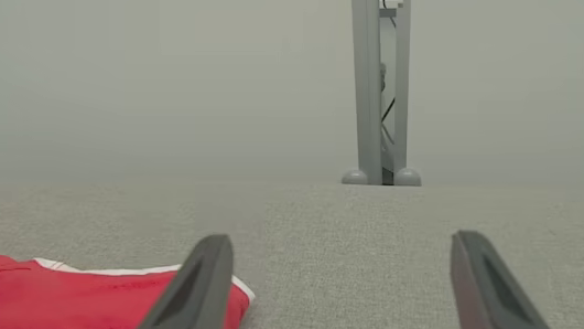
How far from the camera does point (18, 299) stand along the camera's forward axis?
0.29m

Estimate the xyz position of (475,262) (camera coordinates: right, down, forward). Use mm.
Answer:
(33, 17, 94)

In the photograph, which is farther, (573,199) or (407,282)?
(573,199)

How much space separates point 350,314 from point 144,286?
0.12 meters

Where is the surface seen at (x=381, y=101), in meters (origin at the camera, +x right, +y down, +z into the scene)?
(0.125, -0.089, 0.760)

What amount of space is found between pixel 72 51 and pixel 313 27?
345 millimetres

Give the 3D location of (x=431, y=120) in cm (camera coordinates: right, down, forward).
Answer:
(19.4, -6.1, 75.1)

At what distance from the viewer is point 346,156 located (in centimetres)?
79.6

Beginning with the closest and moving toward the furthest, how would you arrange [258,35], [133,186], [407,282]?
[407,282] < [133,186] < [258,35]

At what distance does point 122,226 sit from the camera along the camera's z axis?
44.8 cm

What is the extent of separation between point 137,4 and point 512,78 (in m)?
0.51

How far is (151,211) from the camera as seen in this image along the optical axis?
0.47 meters

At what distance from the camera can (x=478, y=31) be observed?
2.242ft

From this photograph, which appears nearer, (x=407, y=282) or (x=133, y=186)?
(x=407, y=282)

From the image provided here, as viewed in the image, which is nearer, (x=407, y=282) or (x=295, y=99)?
(x=407, y=282)

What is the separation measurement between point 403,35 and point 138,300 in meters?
0.53

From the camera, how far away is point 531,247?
377 mm

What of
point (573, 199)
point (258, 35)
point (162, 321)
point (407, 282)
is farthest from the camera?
point (258, 35)

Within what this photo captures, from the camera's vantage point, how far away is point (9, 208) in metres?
0.50

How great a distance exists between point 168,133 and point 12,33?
9.82 inches

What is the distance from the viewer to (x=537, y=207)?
1.428 ft

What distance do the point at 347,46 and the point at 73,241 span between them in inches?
17.22

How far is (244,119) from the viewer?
79.6cm
